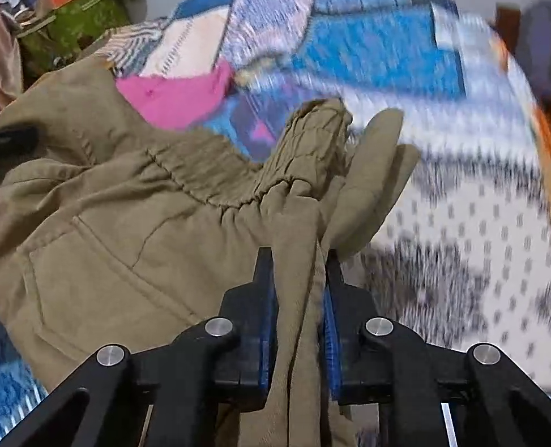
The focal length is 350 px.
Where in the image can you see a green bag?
(76,24)

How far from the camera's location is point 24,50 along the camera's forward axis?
1.28 metres

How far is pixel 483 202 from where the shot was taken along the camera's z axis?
0.27 meters

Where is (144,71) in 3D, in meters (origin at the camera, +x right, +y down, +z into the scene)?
(-0.264, -0.292, 0.612)

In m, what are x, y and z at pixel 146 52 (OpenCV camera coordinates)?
(-0.285, -0.360, 0.658)

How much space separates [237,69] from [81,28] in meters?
1.27

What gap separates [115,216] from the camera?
0.608ft

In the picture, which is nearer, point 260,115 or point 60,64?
point 260,115

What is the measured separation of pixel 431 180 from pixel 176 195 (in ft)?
0.73

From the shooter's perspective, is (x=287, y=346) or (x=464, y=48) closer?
(x=287, y=346)

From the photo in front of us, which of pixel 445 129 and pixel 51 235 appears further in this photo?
pixel 445 129

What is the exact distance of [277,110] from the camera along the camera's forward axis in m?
0.34

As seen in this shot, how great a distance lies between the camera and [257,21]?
0.58 meters

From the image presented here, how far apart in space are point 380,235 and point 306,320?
0.619ft

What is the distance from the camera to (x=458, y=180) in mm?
287

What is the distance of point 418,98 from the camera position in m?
0.37

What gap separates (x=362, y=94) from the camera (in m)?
0.38

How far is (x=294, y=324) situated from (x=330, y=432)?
0.04m
